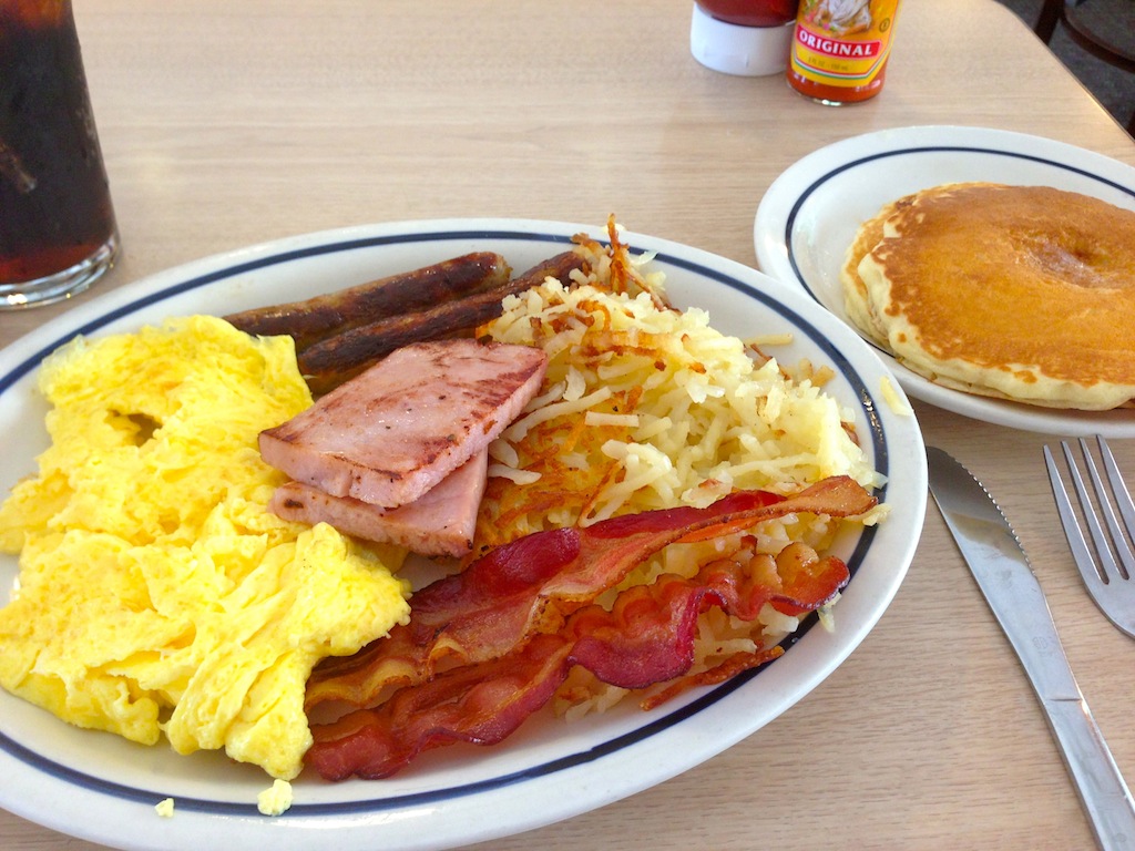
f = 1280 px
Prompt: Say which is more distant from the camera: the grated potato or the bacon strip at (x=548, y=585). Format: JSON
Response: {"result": "grated potato"}

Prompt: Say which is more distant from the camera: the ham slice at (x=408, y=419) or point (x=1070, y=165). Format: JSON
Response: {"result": "point (x=1070, y=165)"}

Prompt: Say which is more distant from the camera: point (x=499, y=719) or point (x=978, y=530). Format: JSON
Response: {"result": "point (x=978, y=530)"}

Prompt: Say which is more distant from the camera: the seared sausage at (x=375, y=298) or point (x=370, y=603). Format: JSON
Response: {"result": "seared sausage at (x=375, y=298)"}

